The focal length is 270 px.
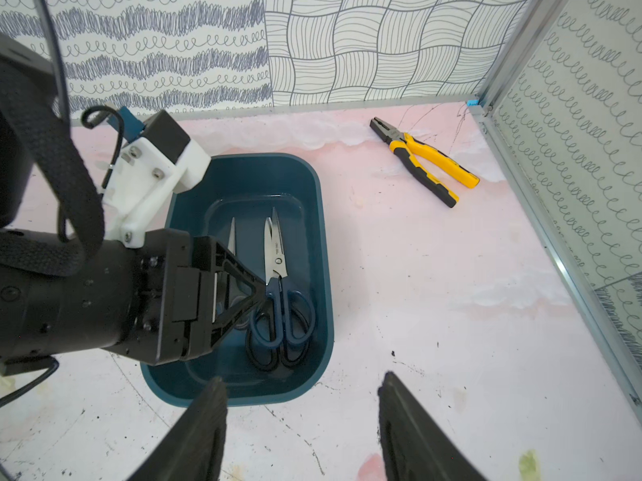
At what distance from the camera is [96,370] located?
0.262 m

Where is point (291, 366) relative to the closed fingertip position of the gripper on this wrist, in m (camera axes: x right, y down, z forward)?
(-0.023, 0.067, 0.173)

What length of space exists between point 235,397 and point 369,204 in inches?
10.48

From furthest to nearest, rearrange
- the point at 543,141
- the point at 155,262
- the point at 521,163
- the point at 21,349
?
the point at 521,163 > the point at 543,141 > the point at 155,262 > the point at 21,349

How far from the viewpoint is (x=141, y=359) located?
134 mm

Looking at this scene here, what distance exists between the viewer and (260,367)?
266 millimetres

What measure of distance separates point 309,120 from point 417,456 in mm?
445

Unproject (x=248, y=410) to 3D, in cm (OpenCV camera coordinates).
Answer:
(-7.0, 15.2, 25.8)

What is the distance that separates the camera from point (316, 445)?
25.0 cm

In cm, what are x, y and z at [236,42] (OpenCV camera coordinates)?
(-12.5, -27.3, 38.4)

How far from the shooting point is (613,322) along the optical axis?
0.357m

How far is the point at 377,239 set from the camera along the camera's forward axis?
35.0cm

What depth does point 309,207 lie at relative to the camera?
0.340 metres

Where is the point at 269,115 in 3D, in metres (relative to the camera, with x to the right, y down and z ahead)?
(-0.088, -0.196, 0.443)

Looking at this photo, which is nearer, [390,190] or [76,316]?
[76,316]

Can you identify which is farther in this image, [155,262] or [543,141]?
[543,141]

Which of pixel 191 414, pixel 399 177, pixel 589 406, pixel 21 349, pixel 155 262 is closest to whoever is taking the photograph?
pixel 191 414

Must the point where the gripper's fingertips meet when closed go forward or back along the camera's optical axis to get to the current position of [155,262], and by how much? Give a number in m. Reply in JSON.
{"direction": "forward", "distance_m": 0.050}

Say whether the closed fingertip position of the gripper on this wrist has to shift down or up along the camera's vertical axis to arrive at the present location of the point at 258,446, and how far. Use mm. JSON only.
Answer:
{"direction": "down", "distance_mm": 127}

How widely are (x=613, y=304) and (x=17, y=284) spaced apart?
21.66 inches

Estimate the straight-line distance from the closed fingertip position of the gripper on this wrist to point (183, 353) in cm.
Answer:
8.4

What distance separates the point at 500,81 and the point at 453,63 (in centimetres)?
8.8

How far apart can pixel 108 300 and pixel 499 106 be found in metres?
0.627

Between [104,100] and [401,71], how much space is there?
50.2 cm

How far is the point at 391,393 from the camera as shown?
0.283 feet

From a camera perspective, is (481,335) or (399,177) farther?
(399,177)

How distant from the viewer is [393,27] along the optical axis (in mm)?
404
